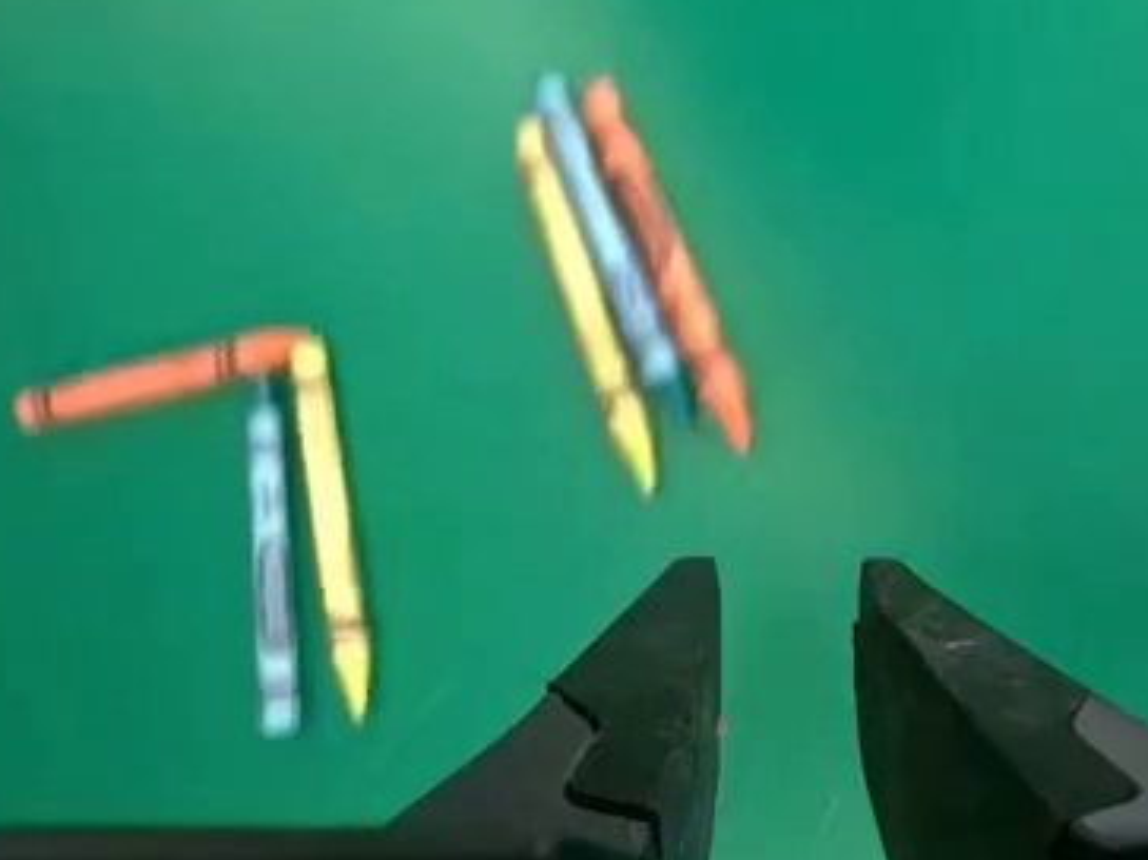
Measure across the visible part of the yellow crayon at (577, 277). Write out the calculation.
True span ≈ 9.5 cm
Opposite edges: (523, 122), (652, 493)
Apparent span = sqrt((652 - 523)^2 + (493 - 122)^2) = 393 px
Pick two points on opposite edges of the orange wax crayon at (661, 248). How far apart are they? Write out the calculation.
True span ≈ 9.5 cm
Opposite edges: (592, 84), (748, 451)
Apparent span = sqrt((748 - 592)^2 + (451 - 84)^2) = 399 px
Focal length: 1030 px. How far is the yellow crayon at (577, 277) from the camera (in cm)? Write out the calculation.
Distance from the camera = focal length * true span / apparent span = 1030 * 9.5 / 393 = 24.9 cm
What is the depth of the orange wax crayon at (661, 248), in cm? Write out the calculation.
Distance from the camera = focal length * true span / apparent span = 1030 * 9.5 / 399 = 24.5 cm
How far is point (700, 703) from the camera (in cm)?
7.7
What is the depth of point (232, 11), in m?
0.283
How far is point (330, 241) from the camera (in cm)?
26.4
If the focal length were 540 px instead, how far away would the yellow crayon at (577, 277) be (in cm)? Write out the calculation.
Distance from the camera = focal length * true span / apparent span = 540 * 9.5 / 393 = 13.1 cm
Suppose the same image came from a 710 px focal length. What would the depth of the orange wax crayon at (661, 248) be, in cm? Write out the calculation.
Distance from the camera = focal length * true span / apparent span = 710 * 9.5 / 399 = 16.9 cm
